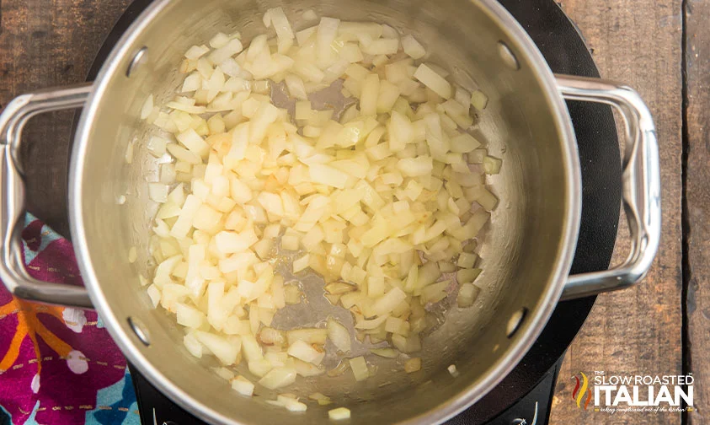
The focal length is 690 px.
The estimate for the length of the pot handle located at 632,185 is 9 cm.
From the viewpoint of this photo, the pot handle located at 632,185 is 32 cm away.
